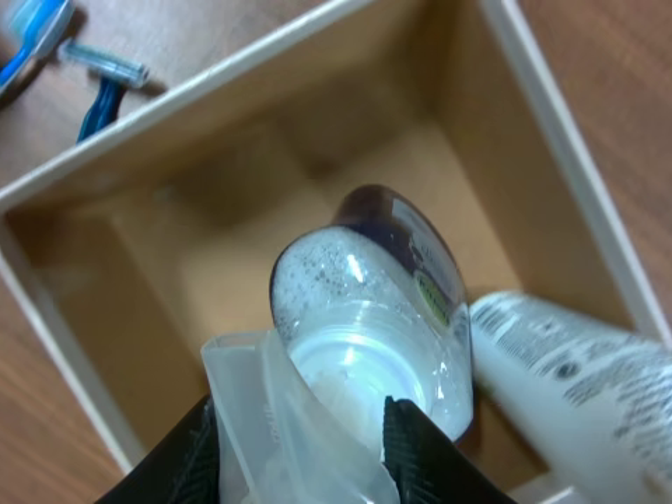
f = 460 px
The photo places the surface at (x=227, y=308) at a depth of two hundred fifty-one millimetres.
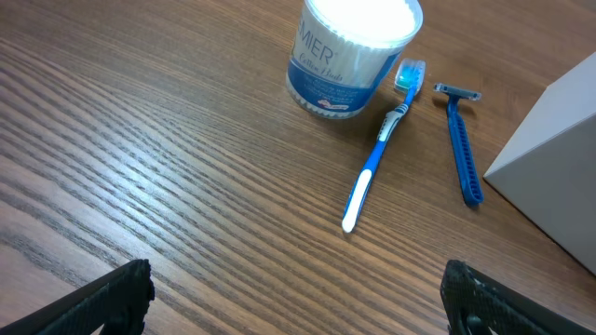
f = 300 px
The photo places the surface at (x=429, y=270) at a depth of two hundred five millimetres.
